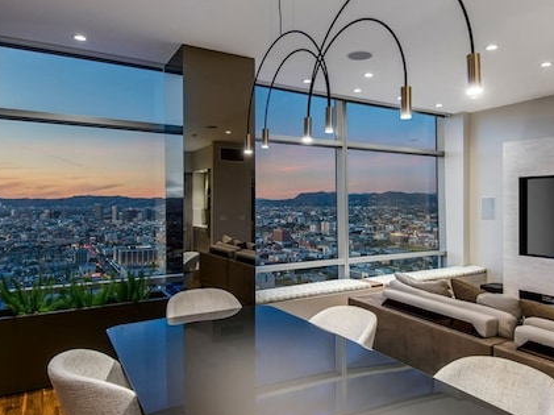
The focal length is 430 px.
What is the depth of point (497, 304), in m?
3.03
